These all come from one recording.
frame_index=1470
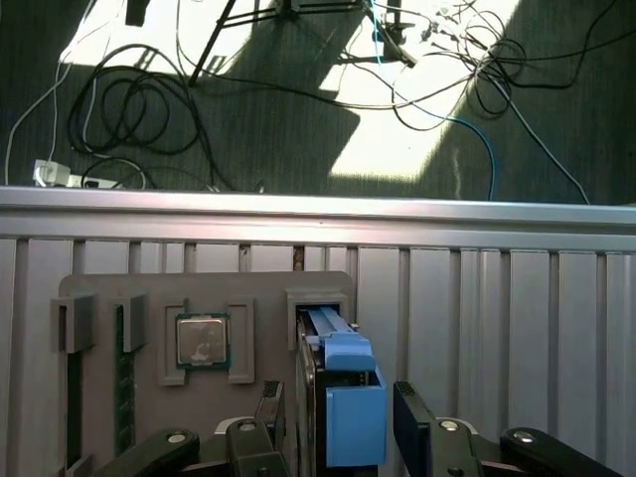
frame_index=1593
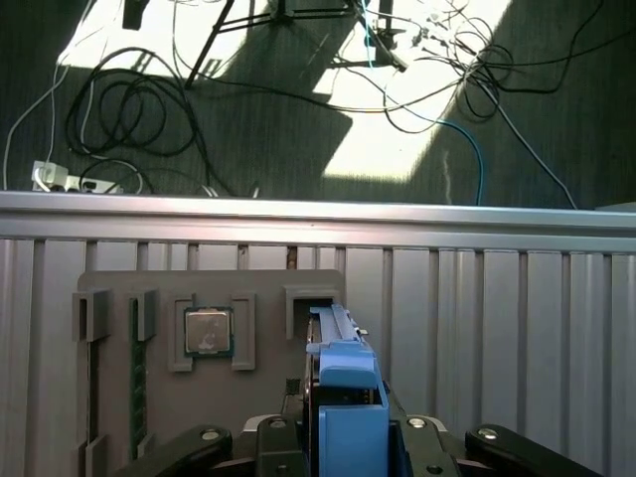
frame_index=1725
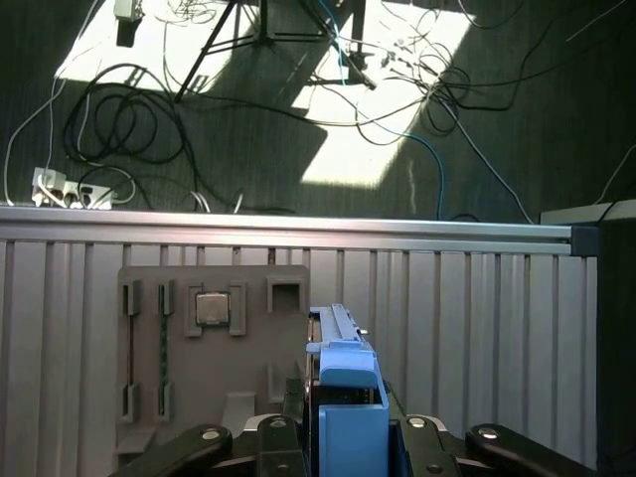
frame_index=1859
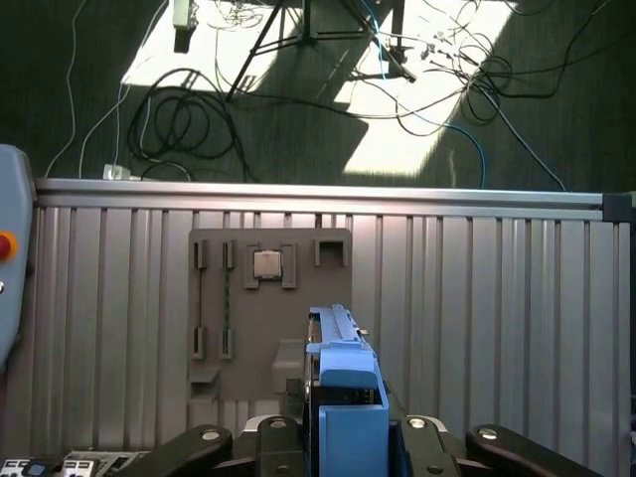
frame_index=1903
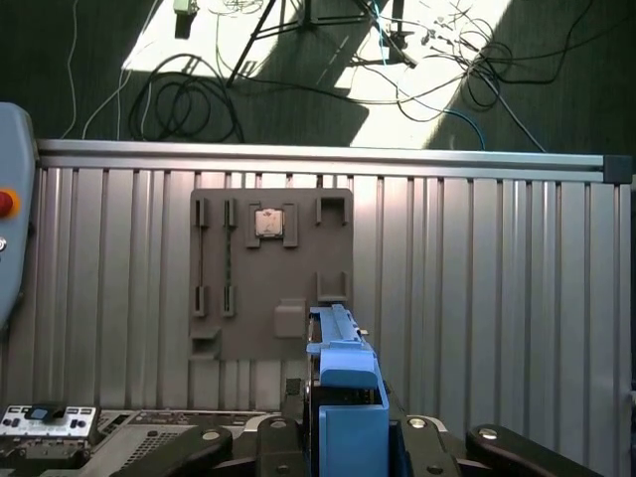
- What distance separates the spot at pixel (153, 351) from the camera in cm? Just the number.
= 50.5
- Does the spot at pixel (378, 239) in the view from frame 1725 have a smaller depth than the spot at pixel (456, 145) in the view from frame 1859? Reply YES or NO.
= YES
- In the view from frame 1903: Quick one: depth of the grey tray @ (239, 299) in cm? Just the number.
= 50.0
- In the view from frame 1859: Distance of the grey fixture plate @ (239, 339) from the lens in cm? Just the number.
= 49.8
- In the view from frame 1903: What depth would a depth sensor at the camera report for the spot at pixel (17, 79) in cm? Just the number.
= 136.0
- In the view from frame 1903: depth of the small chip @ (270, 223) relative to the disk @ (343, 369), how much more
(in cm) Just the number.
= 37.5
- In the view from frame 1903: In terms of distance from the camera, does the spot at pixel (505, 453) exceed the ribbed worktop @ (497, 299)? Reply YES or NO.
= NO
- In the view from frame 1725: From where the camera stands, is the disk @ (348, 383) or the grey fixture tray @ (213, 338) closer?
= disk
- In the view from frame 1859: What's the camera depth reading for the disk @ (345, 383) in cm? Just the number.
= 11.7
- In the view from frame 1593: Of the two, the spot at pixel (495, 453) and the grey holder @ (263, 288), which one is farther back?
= grey holder @ (263, 288)
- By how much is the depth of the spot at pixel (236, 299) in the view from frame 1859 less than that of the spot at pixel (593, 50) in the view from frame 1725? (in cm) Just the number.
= 95.7
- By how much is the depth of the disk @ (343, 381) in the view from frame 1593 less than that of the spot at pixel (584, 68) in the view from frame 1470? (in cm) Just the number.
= 108.4
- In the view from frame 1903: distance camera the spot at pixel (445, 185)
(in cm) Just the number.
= 52.0
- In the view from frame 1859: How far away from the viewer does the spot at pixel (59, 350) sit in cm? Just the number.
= 50.3
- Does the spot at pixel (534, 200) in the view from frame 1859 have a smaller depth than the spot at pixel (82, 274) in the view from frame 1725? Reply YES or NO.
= NO
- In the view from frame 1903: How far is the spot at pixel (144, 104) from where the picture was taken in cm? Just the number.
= 136.5
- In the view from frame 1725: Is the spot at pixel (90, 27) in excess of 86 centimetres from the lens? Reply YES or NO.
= YES
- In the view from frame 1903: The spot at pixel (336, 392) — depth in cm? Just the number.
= 12.0
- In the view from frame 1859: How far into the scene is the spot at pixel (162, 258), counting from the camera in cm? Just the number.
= 50.9
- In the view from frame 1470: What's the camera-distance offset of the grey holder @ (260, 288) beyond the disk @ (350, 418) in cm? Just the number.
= 14.8
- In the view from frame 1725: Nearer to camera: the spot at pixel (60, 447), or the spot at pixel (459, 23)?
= spot at pixel (60, 447)
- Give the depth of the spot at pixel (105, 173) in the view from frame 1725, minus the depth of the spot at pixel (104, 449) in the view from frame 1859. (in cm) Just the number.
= 73.8
